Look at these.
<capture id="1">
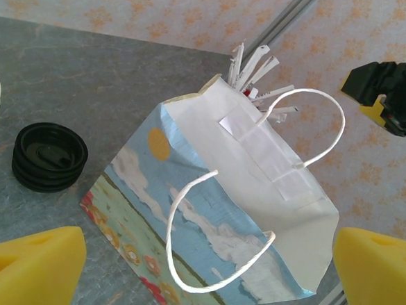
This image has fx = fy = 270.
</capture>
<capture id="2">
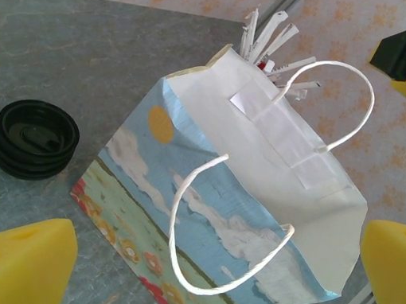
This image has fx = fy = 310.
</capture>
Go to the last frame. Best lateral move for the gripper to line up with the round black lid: left.
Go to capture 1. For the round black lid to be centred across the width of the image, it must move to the right.
